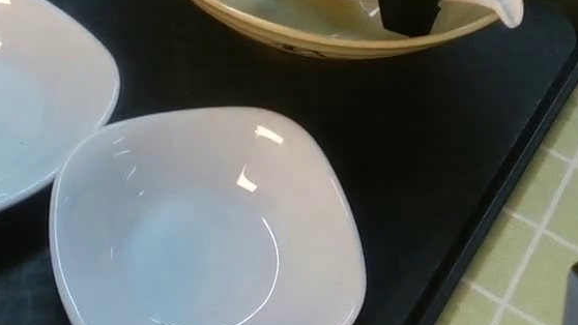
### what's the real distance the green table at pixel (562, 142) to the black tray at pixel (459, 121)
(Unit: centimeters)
Approx. 5.6 cm

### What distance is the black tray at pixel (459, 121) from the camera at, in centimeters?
Approx. 47.8 cm

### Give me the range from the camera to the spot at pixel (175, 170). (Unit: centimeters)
Approx. 41.9 cm

